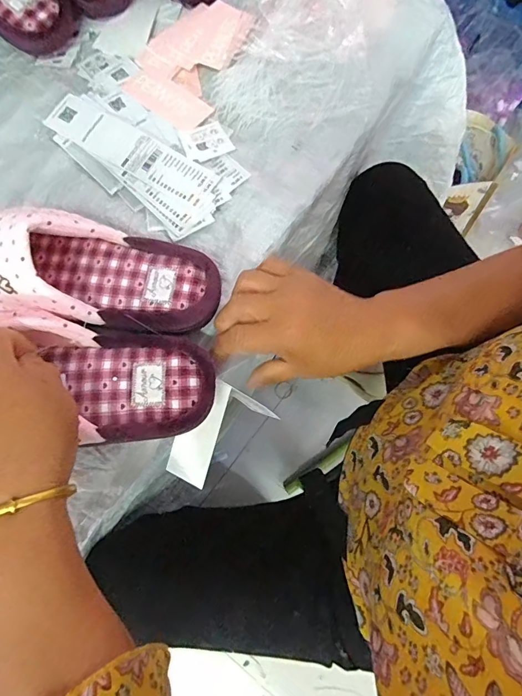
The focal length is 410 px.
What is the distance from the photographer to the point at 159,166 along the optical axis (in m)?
0.400

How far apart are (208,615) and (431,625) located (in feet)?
0.858

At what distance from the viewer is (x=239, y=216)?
1.294 ft

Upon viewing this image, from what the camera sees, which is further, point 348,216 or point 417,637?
point 348,216

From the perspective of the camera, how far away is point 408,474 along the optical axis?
10.69 inches

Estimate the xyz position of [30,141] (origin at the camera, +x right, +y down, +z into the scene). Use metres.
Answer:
(-0.237, -0.213, 0.422)

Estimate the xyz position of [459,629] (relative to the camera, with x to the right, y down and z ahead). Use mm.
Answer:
(95, 134, 195)

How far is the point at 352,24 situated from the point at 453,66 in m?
0.201

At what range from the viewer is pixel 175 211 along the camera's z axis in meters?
0.389

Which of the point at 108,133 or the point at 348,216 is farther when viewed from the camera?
the point at 348,216

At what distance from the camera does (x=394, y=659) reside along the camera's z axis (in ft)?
0.713

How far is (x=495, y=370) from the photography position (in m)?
0.261

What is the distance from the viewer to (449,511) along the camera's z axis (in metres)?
0.235

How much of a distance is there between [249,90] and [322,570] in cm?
50.4

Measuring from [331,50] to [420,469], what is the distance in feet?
1.376

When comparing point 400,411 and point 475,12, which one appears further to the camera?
point 475,12

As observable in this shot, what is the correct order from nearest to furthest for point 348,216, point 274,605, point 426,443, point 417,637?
point 417,637 → point 426,443 → point 274,605 → point 348,216

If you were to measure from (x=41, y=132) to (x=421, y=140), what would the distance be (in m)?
0.528

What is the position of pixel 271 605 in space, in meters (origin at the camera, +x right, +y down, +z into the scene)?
(0.010, 0.251, 0.399)

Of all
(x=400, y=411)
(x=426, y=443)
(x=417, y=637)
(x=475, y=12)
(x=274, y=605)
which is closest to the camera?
(x=417, y=637)

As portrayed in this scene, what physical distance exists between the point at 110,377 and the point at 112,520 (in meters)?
0.216

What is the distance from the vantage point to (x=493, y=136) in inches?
33.55

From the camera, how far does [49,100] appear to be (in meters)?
0.438
